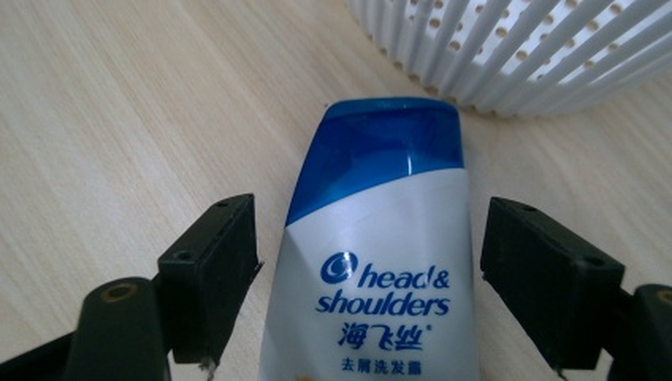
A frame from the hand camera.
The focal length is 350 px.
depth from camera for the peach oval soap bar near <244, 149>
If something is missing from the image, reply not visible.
not visible
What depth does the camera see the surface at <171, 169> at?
13.0 cm.
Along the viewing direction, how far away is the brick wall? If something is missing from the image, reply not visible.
not visible
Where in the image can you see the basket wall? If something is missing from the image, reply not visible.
<514, 48>
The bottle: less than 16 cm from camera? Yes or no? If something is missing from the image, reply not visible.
Yes.
